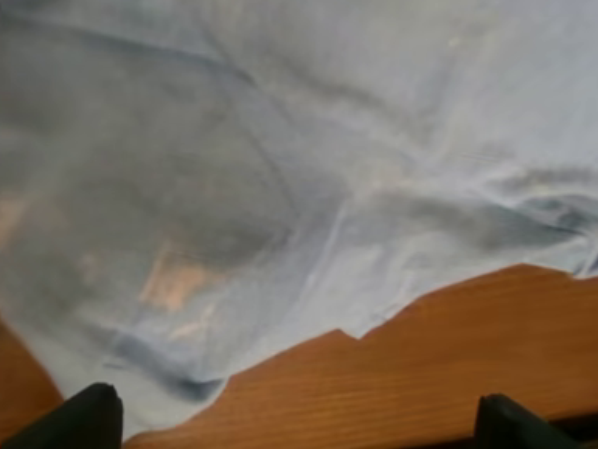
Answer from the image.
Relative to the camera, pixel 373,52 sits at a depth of 13.4 cm.
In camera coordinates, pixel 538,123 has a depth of 16.9 cm.
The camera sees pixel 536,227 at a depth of 20.5 cm.
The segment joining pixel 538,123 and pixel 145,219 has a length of 13.1 cm.
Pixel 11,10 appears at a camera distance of 10.4 cm.
